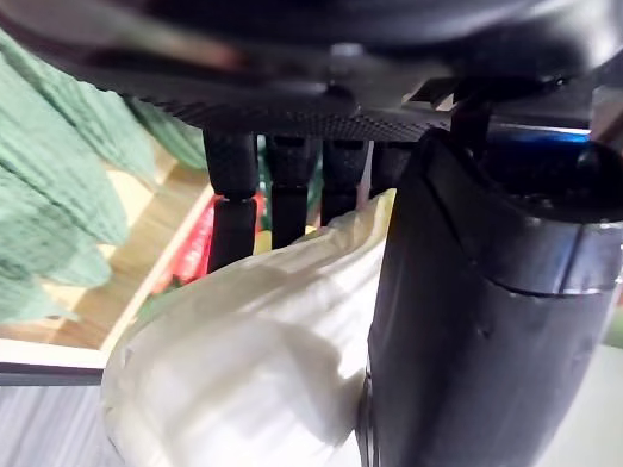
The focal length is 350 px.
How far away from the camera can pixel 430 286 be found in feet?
0.176

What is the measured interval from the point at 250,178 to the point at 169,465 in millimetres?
87

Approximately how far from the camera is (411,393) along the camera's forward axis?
0.060 meters

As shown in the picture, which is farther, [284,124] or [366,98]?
[284,124]

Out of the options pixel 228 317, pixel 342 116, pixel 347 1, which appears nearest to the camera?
pixel 347 1

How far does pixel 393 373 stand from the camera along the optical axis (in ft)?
0.215

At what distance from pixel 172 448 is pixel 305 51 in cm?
9.2

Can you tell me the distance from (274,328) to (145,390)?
0.116 feet

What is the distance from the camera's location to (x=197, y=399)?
0.295 ft

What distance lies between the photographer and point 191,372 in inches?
3.64

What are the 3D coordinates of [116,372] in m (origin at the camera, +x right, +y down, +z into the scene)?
(-0.053, 0.038, 0.101)

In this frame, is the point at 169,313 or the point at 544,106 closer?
the point at 544,106

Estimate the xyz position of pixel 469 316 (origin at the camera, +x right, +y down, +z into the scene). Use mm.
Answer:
(22, 11, 47)

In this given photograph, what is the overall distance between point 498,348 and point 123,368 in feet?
0.311

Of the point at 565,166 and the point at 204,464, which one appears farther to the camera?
the point at 204,464

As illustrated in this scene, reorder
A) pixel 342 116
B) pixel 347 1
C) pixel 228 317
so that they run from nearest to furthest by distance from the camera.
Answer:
1. pixel 347 1
2. pixel 342 116
3. pixel 228 317

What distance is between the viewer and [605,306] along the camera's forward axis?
0.043m

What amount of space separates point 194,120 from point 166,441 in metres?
0.076

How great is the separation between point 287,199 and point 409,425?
0.100 m

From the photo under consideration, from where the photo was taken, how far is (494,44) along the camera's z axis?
0.041 m

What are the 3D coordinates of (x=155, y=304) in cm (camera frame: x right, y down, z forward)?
(-4.5, 2.1, 10.8)

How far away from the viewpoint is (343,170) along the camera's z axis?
14.1cm

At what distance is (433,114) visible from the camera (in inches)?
2.67
